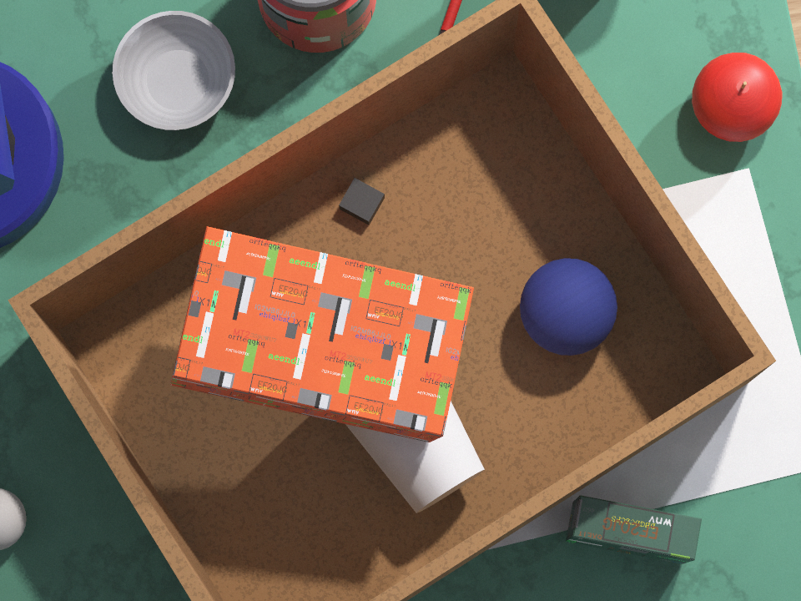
I'd like the distance from the camera to the box seen at (633, 530). Measure in m.
=> 1.47 m
how far away is the bowl seen at (173, 70) from the camera in this shot
Measure in m.
=> 1.58 m
camera to the ball seen at (568, 306) distance pls
Measure in m.
=> 1.49 m
Depth to the spot at (218, 217), please. Measure in m.
=> 1.53 m
does the spot at (767, 467) exceed 3.3 m in distance from the camera
(Y/N)
=> N
From the camera, how far is the spot at (235, 239)? Measure in m.
=> 1.41 m
